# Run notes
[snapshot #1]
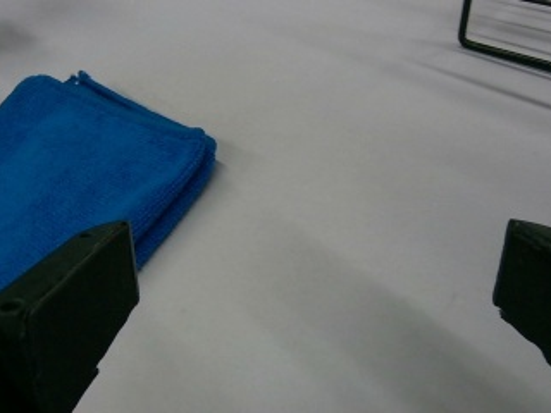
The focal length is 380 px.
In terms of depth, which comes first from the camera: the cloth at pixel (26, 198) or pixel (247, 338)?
Pixel (247, 338)

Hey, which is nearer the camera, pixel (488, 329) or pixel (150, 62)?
Pixel (488, 329)

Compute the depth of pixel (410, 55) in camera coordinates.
22.2 centimeters

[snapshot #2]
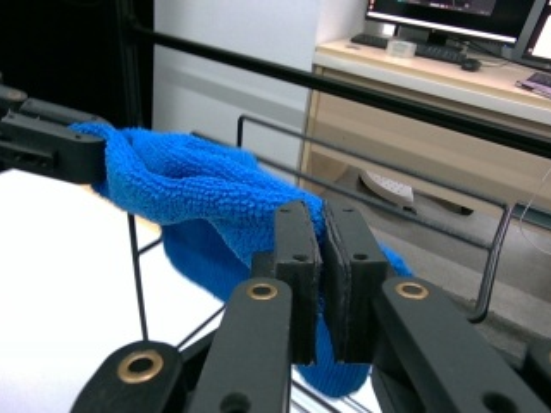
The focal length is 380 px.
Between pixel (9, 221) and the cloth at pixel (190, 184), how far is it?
56.0 centimeters

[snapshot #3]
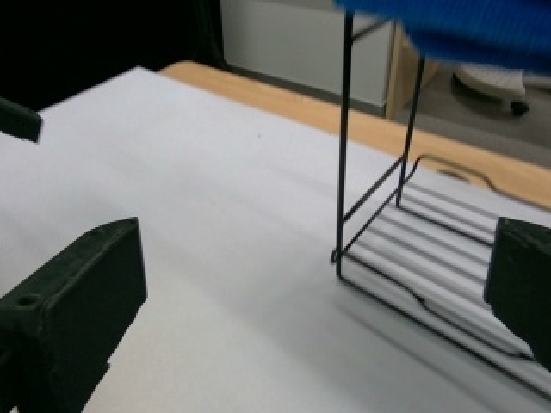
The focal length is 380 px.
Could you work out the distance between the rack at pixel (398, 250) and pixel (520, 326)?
25.4 centimeters

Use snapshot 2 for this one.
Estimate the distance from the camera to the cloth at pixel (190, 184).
13.8 centimeters

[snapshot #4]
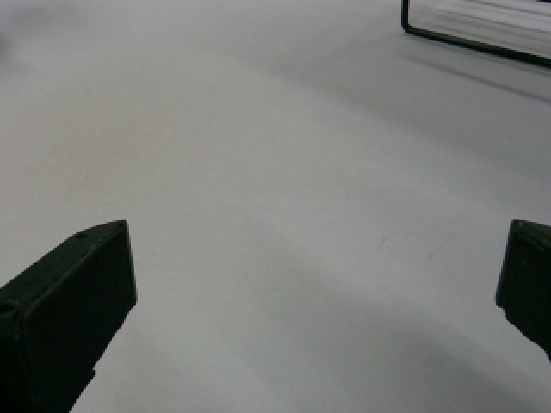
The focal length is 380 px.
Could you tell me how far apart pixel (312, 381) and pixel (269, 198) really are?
8.2 centimeters

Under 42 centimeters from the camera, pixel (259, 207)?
Yes

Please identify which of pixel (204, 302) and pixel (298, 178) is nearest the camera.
Pixel (204, 302)

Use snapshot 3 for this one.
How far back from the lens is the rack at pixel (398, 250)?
32.8 centimeters

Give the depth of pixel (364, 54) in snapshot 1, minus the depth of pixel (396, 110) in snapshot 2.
-75.3 centimeters

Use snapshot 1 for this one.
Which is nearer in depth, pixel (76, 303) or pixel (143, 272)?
Pixel (76, 303)

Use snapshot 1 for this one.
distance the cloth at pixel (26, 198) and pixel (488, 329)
22.7 centimeters

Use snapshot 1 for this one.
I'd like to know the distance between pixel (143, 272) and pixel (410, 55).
19.3 centimeters

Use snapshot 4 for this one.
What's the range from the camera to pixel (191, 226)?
17.6 centimeters

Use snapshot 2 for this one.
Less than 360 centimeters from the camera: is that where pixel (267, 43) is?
Yes

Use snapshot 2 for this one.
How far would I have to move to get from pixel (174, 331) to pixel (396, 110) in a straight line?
81.1 centimeters

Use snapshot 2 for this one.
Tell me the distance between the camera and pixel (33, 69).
138.9 centimeters

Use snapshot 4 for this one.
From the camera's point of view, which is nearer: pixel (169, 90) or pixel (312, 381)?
Pixel (312, 381)

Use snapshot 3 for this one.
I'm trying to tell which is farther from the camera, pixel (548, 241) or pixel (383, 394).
Pixel (383, 394)

